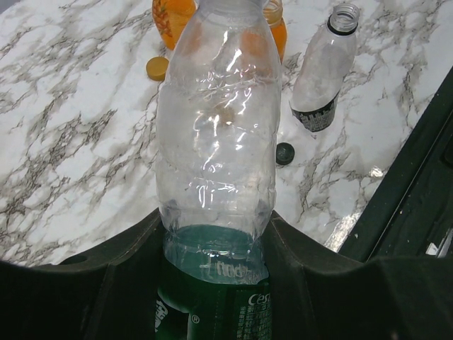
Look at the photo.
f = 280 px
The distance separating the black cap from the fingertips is 25 cm.
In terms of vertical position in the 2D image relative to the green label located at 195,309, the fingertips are further up.
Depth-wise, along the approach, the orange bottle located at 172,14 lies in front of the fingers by 35 cm.
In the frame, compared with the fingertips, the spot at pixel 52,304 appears lower.
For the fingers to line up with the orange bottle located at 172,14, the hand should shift 7 cm left.
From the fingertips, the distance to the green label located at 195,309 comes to 7 cm.
